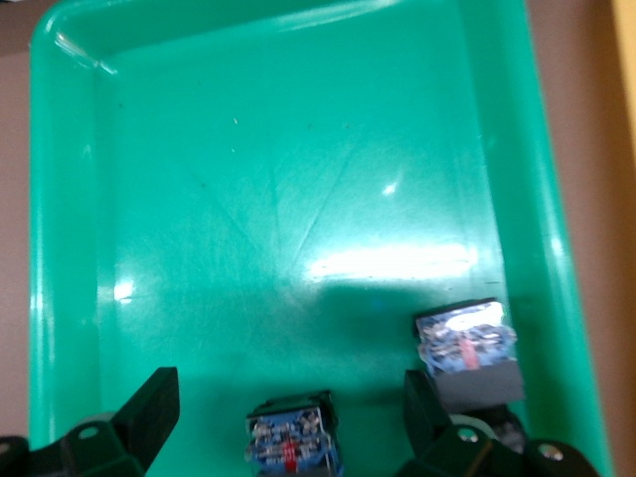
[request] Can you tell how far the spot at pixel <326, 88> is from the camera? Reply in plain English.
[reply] Measured from the camera, the spot at pixel <326, 88> is 20.4 cm away.
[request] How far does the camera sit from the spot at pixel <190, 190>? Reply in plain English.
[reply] The camera sees the spot at pixel <190, 190> at a depth of 21.0 cm.
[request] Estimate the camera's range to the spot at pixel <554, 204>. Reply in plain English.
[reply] The spot at pixel <554, 204> appears at a camera distance of 15.6 cm.
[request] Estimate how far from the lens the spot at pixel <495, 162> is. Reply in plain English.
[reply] The z-distance from the camera to the spot at pixel <495, 162> is 18.0 cm.
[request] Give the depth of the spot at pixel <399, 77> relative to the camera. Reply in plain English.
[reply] In this image, the depth of the spot at pixel <399, 77> is roughly 19.8 cm.
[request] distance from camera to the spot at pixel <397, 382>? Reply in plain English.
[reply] The spot at pixel <397, 382> is at a depth of 17.9 cm.
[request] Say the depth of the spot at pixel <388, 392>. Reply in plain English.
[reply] The spot at pixel <388, 392> is at a depth of 18.0 cm.
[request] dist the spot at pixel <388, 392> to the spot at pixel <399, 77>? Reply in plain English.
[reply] Measured in 3D, the distance from the spot at pixel <388, 392> to the spot at pixel <399, 77> is 15.7 cm.
